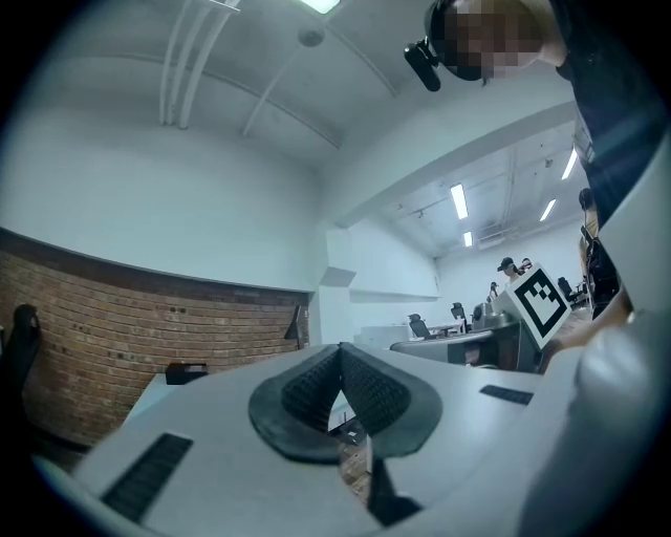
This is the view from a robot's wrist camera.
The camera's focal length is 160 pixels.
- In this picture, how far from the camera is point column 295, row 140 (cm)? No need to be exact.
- Approximately 160 cm
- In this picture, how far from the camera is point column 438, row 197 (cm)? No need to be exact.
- Approximately 260 cm
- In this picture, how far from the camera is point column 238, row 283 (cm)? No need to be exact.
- Approximately 105 cm
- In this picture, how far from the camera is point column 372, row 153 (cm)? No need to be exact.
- Approximately 139 cm
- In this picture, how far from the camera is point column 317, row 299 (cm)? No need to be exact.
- Approximately 148 cm
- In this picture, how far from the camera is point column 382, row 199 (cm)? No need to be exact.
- Approximately 139 cm
